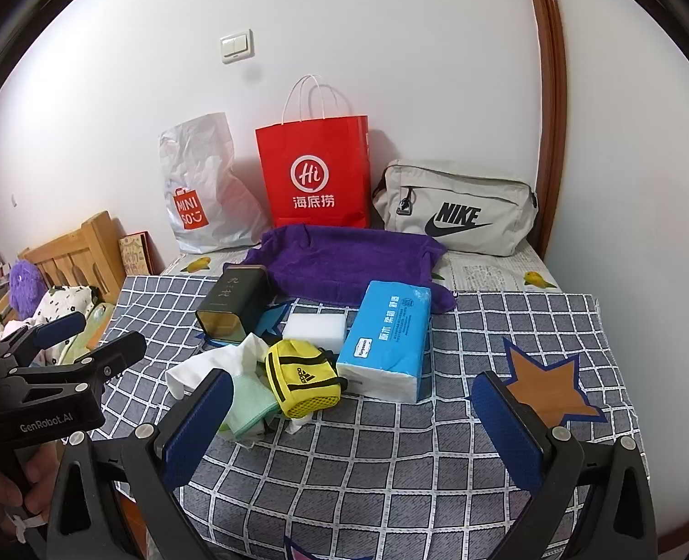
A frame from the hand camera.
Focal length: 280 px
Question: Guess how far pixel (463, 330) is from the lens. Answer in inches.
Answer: ~14.7 inches.

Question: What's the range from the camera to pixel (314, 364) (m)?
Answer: ~0.320 metres.

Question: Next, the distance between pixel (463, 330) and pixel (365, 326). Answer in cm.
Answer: ~15.5 centimetres.

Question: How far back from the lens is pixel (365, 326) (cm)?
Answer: ~32.5 centimetres.

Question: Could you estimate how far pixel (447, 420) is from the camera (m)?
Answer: ~0.258 metres.

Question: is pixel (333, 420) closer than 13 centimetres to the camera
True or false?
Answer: False.

